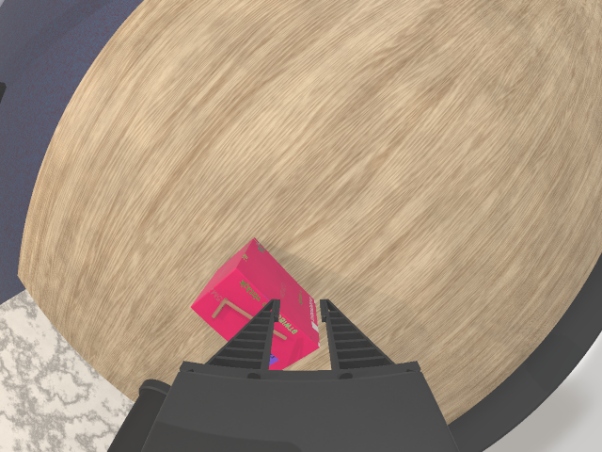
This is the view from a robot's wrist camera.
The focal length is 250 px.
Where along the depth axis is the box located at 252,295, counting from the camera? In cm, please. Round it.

18

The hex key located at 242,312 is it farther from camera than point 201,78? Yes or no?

No

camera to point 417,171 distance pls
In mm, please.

237

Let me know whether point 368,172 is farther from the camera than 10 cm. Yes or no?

Yes

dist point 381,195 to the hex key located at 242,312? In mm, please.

170

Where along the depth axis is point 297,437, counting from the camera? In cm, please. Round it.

5

